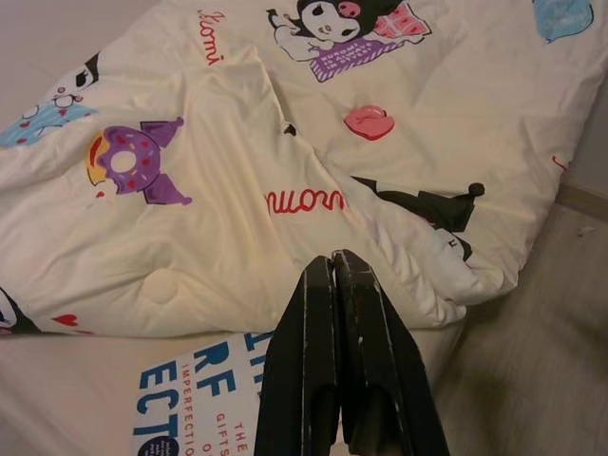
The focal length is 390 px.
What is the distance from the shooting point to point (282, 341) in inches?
3.07

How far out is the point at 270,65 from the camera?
0.56 metres

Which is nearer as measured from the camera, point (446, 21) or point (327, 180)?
point (327, 180)

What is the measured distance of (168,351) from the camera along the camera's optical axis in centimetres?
42.7

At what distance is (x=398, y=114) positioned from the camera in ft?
1.69

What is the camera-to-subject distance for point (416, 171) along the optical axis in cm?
45.5

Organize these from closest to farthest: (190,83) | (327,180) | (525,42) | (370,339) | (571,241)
(370,339) < (327,180) < (190,83) < (525,42) < (571,241)

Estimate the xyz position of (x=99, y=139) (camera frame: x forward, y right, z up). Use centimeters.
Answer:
(40.8, -22.0, 9.6)

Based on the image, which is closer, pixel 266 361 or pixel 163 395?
pixel 266 361

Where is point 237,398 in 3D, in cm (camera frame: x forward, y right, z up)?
(37.7, -6.9, -16.3)

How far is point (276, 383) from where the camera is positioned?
2.77 inches

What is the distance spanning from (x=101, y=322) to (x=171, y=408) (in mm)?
109

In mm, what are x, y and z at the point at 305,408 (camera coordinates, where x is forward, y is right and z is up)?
(66, -1, -30)

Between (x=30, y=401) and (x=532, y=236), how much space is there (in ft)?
1.86

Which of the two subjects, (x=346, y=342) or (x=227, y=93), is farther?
(x=227, y=93)

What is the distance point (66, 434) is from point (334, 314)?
0.45m

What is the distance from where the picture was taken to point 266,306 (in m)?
0.37

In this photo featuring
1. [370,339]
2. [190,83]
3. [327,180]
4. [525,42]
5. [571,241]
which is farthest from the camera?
[571,241]

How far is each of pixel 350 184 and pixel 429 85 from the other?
247 millimetres

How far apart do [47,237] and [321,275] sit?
0.37m

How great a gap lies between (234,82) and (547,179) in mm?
377

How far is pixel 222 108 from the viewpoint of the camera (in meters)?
0.43

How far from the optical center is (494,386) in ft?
2.66
